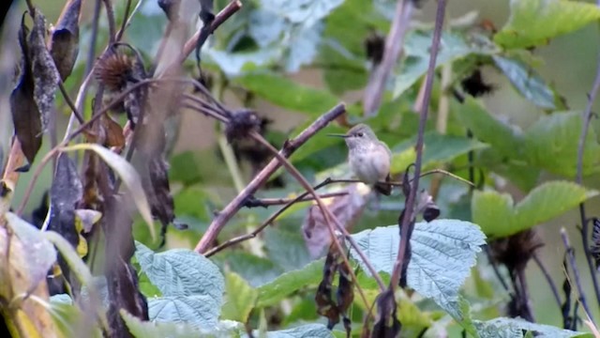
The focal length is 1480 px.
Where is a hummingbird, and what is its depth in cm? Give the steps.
Position in the image: (368, 157)
Opposite edges: (352, 127), (388, 195)
Size in pixels = √((388 - 352)² + (195 - 127)²) = 77 px
Physical size ≈ 6.5 cm
Distance from the camera = focal length · physical size / size in pixels = 1480 · 6.5 / 77 = 124.9 cm
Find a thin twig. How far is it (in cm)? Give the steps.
Position in the image: (263, 176)
Opposite edges: (196, 250), (340, 103)
Size in pixels = √((340 - 196)² + (250 - 103)²) = 206 px
Physical size ≈ 16.1 cm
Distance from the camera = focal length · physical size / size in pixels = 1480 · 16.1 / 206 = 115.7 cm
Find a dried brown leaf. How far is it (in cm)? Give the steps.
Position in the image: (25, 103)
Opposite edges: (23, 15), (29, 161)
Size in pixels = √((29 - 23)² + (161 - 15)²) = 146 px
Physical size ≈ 10.6 cm
Distance from the camera = focal length · physical size / size in pixels = 1480 · 10.6 / 146 = 107.5 cm
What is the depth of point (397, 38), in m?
1.815
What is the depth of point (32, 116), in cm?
107.1
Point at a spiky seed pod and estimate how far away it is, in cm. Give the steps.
Position in the image: (114, 70)
Opposite edges: (103, 84), (127, 56)
Size in pixels = √((127 - 103)² + (84 - 56)²) = 37 px
Physical size ≈ 2.8 cm
Distance from the camera = focal length · physical size / size in pixels = 1480 · 2.8 / 37 = 112.0 cm
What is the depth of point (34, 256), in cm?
95.3
